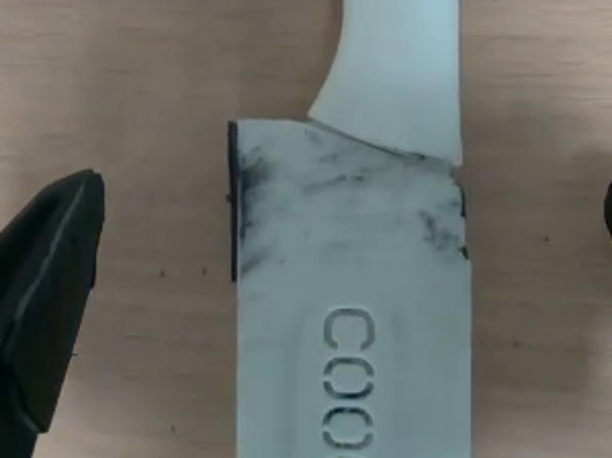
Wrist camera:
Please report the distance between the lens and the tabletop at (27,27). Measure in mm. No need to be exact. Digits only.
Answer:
137
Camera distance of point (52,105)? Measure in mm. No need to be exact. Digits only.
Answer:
138
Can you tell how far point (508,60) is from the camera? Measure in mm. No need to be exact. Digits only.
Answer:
134
